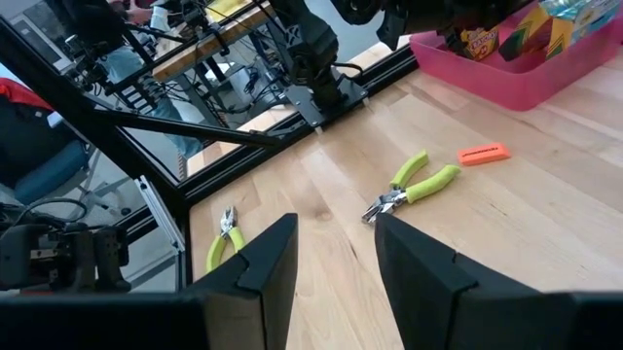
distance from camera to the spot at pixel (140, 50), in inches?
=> 66
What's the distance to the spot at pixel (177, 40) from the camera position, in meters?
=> 1.68
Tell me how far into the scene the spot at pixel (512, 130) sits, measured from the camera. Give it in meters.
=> 0.42
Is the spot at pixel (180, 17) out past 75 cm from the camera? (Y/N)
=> Y.
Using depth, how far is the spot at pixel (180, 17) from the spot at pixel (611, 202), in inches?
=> 77
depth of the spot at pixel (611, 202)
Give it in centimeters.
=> 31
